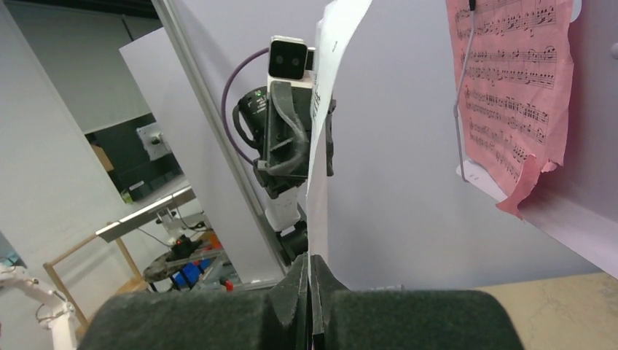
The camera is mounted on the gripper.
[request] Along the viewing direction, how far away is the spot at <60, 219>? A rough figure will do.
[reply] 228 centimetres
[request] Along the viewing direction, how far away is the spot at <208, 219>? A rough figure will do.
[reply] 112 centimetres
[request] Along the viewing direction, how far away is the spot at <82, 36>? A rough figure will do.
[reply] 279 centimetres
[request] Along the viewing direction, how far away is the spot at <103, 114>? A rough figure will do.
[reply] 282 centimetres
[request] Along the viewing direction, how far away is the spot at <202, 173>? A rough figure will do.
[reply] 102 centimetres
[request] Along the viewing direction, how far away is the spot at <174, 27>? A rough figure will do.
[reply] 70 centimetres
